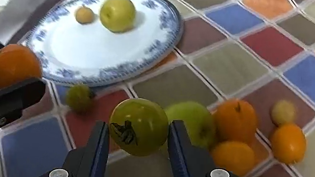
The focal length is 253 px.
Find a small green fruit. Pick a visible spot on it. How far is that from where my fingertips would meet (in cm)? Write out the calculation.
Where the fingertips would meet: pixel (140, 129), depth ≈ 12.9 cm
Small green fruit: pixel (80, 98), depth ≈ 24.0 cm
Ahead = object depth − fingertip depth = 24.0 − 12.9 = 11.1 cm
Right of the fingertips ≈ -5.7 cm
Down from the fingertips ≈ 0.2 cm
Straight-line distance = √(ahead² + right² + down²) = √(11.1² + (-5.7)² + 0.2²) = 12.5 cm
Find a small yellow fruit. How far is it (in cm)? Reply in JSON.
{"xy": [283, 111], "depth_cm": 19.7}
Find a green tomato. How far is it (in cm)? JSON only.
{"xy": [140, 126], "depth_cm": 11.8}
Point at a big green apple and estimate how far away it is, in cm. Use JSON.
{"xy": [196, 124], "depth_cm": 17.7}
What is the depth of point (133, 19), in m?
0.336
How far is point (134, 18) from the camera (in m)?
0.338
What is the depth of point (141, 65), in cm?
27.6
